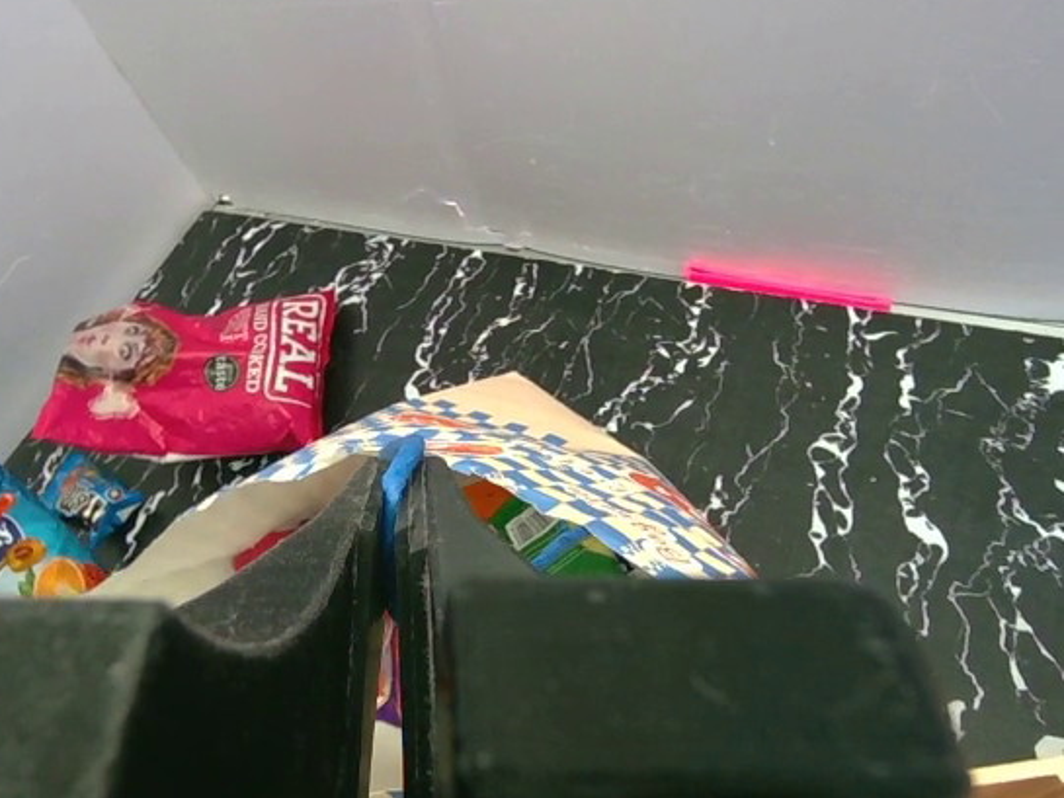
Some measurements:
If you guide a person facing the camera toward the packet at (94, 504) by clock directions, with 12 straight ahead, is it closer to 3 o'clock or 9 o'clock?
3 o'clock
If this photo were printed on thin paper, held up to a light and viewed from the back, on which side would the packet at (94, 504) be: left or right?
right
